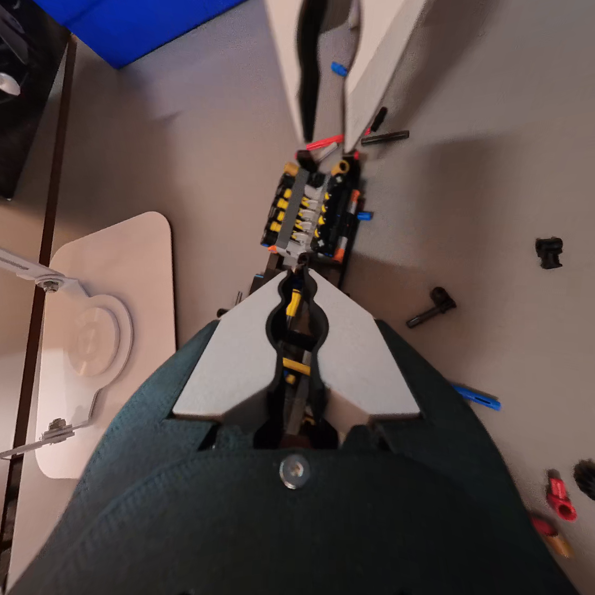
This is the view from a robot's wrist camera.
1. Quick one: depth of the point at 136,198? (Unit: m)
~0.252 m.
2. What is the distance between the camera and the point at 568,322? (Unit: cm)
~12.9 cm.
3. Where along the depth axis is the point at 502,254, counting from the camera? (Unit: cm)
~14.3 cm.
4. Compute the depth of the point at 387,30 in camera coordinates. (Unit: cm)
~8.5 cm.
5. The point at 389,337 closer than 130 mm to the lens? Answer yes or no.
Yes.
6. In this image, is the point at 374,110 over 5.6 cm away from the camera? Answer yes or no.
Yes.
